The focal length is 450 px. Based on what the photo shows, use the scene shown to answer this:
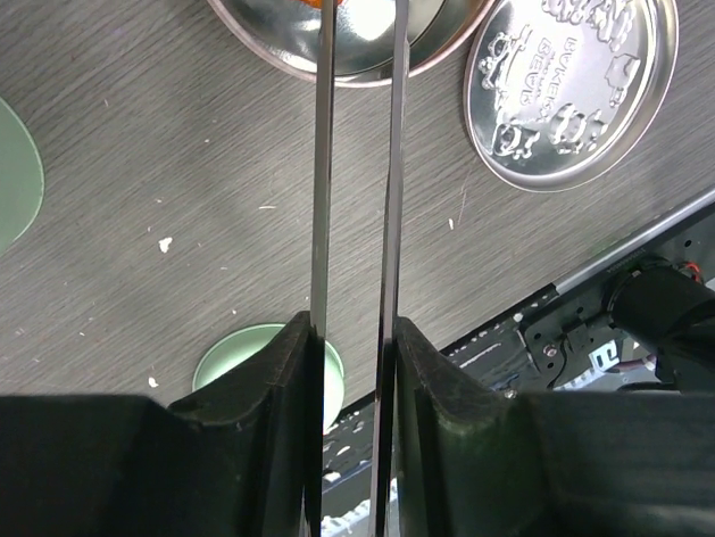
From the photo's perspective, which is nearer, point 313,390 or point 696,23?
point 313,390

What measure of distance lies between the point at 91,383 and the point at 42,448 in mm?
317

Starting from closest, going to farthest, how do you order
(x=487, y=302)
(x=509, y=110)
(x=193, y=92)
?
(x=193, y=92) → (x=509, y=110) → (x=487, y=302)

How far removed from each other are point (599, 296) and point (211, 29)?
337 mm

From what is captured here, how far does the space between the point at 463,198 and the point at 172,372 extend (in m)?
0.234

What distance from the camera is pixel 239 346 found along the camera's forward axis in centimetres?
29.8

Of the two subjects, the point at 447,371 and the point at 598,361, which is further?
the point at 598,361

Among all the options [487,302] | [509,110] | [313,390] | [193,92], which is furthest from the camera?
[487,302]

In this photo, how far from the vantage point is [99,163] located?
23.8 cm

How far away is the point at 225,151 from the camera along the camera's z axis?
251 millimetres

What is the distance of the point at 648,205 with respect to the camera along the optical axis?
340mm

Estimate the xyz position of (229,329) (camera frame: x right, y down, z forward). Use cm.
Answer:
(-8.8, 4.2, 30.4)

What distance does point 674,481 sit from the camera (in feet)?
0.099

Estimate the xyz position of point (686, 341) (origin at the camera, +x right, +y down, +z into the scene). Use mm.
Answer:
(213, 47, 285)

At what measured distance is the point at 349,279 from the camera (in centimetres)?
30.8

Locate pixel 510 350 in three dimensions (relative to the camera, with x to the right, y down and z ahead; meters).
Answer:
(0.130, 0.070, 0.377)

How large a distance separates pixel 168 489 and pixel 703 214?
1.408 feet

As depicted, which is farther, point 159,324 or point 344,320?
point 344,320

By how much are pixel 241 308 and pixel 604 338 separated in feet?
1.023

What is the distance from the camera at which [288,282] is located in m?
0.298

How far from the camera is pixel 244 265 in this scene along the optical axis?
0.936 feet

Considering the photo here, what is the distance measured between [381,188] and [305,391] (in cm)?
18.3

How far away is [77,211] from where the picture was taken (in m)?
0.247
